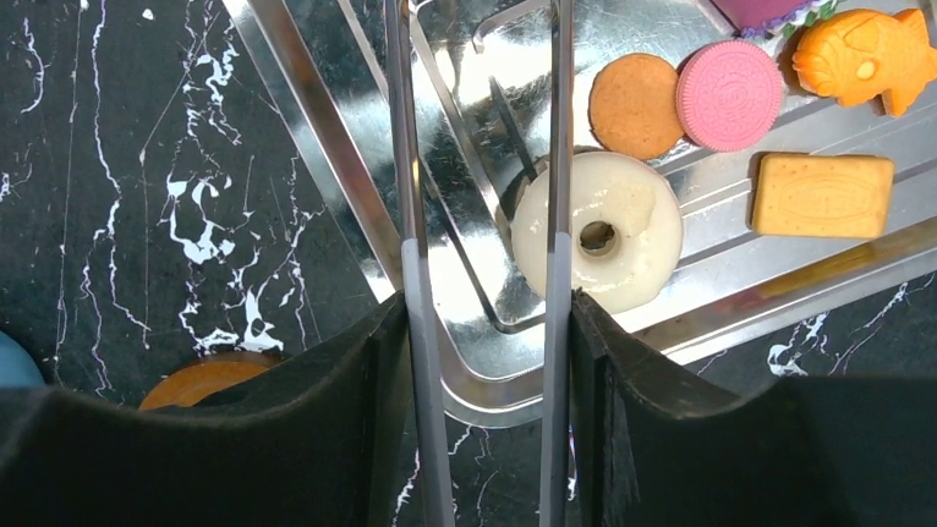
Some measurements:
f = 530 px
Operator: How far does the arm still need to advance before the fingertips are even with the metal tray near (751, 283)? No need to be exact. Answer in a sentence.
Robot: Ignoring sideways offset, the metal tray near (751, 283) is ahead of the fingertips along the gripper's pointing direction by 6 cm.
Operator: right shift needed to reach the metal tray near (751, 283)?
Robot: Yes.
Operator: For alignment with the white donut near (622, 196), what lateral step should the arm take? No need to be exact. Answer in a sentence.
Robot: Relative to the jaws, the side-to-side position of the white donut near (622, 196) is 5 cm to the right.
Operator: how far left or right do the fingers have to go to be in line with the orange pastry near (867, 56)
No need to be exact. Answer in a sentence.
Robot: The off-center distance of the orange pastry near (867, 56) from the gripper centerline is 14 cm to the right.
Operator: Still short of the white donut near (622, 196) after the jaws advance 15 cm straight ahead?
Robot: No.
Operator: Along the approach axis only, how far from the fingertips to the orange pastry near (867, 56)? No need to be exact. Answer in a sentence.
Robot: The axial distance from the jaws to the orange pastry near (867, 56) is 10 cm.
